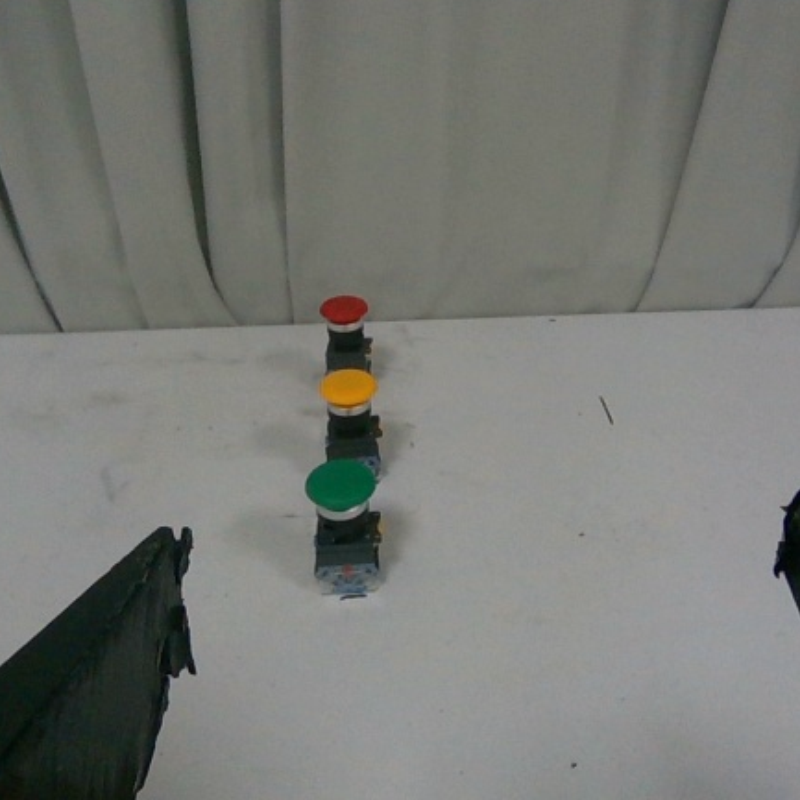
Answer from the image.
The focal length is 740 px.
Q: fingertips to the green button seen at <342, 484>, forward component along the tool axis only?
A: 0.236 m
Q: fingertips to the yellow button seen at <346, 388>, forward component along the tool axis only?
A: 0.331 m
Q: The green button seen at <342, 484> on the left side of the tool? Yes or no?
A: yes
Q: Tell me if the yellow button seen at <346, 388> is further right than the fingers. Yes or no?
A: no
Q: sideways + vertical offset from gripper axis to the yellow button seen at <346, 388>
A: 0.041 m to the left; 0.183 m down
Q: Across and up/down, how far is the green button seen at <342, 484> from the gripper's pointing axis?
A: 0.037 m to the left; 0.185 m down
